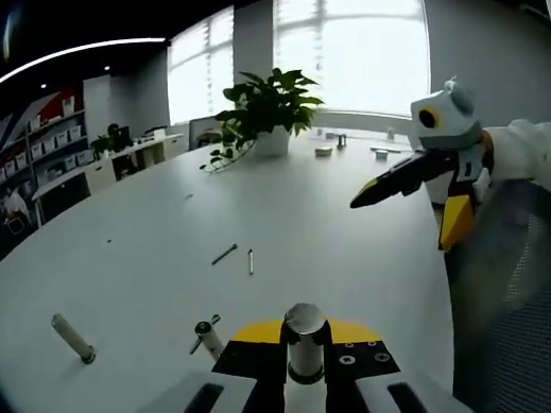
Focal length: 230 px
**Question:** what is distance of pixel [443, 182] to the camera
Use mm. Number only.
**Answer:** 1886

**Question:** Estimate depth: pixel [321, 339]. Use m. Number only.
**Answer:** 0.094

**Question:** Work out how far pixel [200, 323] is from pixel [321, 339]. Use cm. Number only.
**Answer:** 9.3

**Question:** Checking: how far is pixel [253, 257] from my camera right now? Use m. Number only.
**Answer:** 0.311

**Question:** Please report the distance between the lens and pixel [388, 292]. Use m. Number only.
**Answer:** 0.225

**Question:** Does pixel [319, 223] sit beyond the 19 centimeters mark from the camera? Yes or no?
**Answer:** Yes

